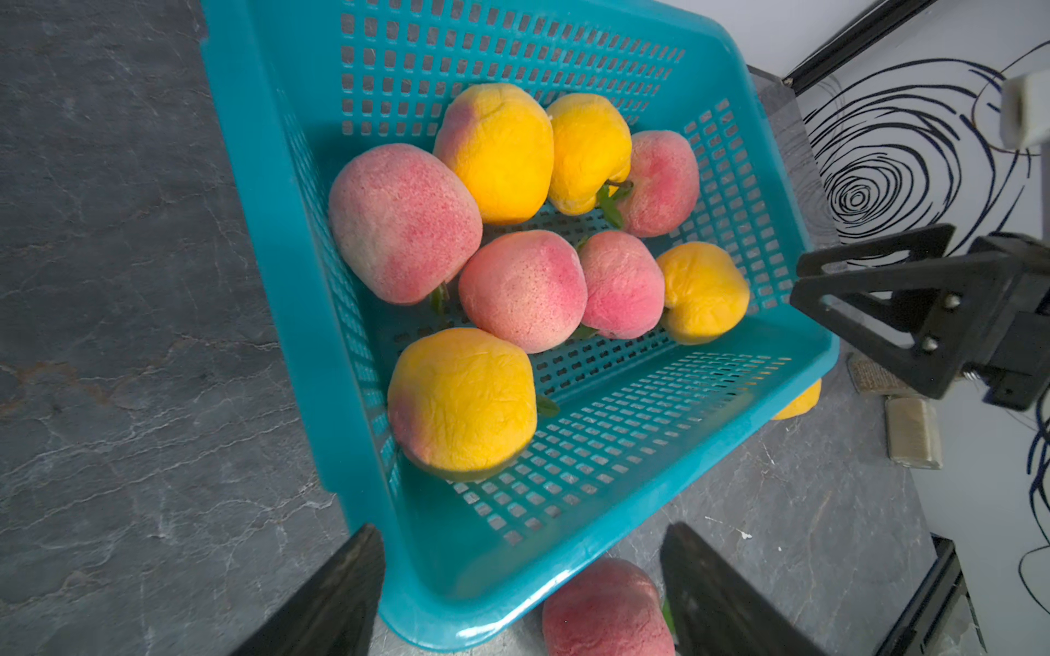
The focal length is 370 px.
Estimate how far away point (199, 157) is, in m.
0.20
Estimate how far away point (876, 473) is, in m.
0.48
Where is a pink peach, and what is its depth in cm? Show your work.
Pixel: (402, 208)
Edge pixels: (346, 261), (457, 177)
Size in pixels = sqrt((457 - 346)^2 + (261 - 177)^2) = 139 px
Real size ≈ 6.5 cm
Distance = focal length * real size / size in pixels = 370 * 6.5 / 139 = 17.3 cm
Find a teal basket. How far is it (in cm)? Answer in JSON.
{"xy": [333, 78], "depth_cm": 18.7}
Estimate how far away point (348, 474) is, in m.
0.11
